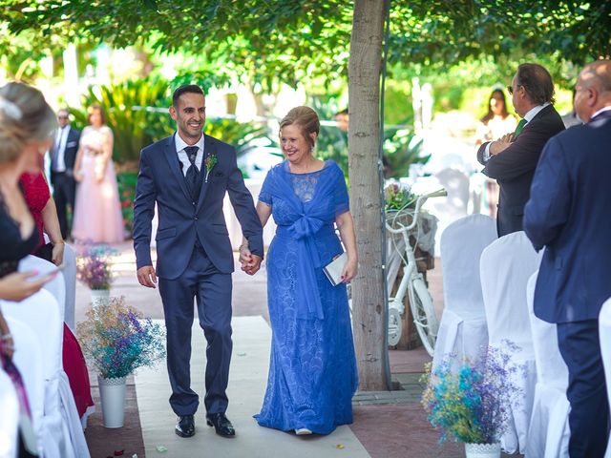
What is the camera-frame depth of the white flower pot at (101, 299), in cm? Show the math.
Opposite edges: (91, 298), (109, 298)
True size parallel to the image plane ≈ 17.2 cm
Size in pixels = 109 − 91 = 18 px
Focal length ≈ 1040 px
Depth = focal length × true size ÷ size in pixels = 1040 × 17.2 ÷ 18 = 993.8 cm
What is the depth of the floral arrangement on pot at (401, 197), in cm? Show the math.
Opposite edges: (384, 197), (417, 197)
True size parallel to the image plane ≈ 28.4 cm
Size in pixels = 417 − 384 = 33 px
Depth = focal length × true size ÷ size in pixels = 1040 × 28.4 ÷ 33 = 895.0 cm
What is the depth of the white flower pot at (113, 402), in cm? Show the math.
Opposite edges: (111, 378), (111, 428)
True size parallel to the image plane ≈ 30.8 cm
Size in pixels = 428 − 378 = 50 px
Depth = focal length × true size ÷ size in pixels = 1040 × 30.8 ÷ 50 = 640.6 cm
